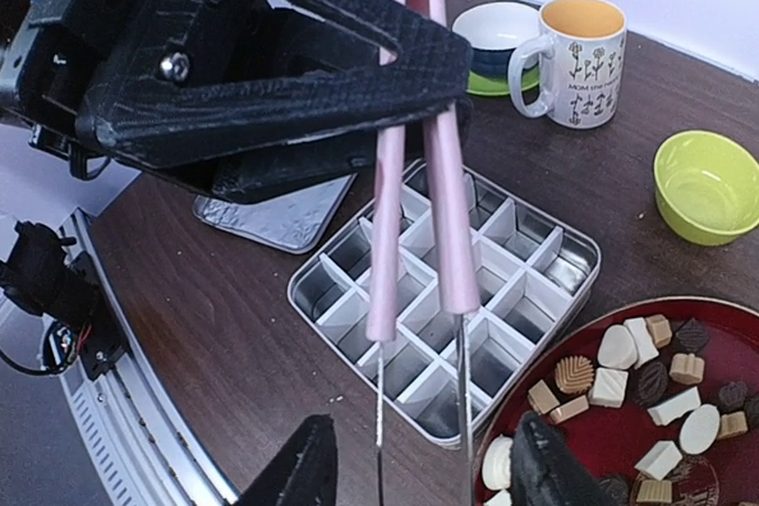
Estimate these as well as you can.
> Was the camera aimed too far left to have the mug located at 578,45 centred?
Yes.
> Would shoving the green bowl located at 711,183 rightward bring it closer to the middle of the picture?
No.
